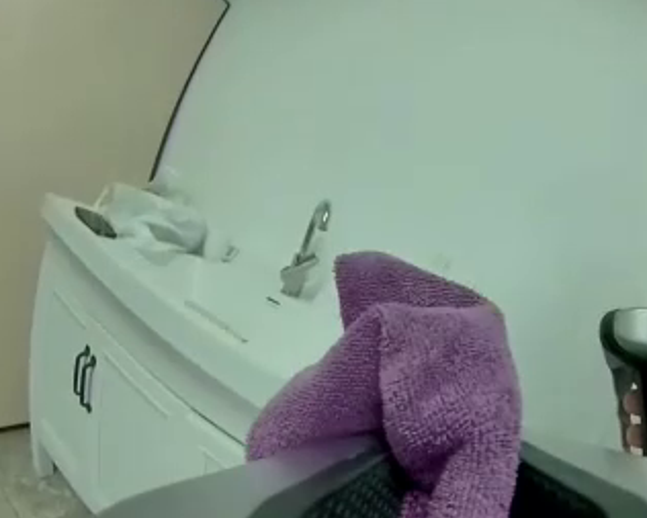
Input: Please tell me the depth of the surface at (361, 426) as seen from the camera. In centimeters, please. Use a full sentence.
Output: From the viewpoint of this photo, the surface at (361, 426) is 8 centimeters away.
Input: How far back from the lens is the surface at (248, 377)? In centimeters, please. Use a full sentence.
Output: From where the picture was taken, the surface at (248, 377) is about 36 centimeters away.
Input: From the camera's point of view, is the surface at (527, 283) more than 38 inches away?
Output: nope
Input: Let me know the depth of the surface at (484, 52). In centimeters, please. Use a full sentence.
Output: Measured from the camera, the surface at (484, 52) is 81 centimeters away.
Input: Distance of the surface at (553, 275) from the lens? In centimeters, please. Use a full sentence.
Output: In camera coordinates, the surface at (553, 275) has a depth of 63 centimeters.
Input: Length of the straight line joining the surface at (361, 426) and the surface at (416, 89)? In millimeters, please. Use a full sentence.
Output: A string stretched from the surface at (361, 426) to the surface at (416, 89) would measure 1035 millimeters.
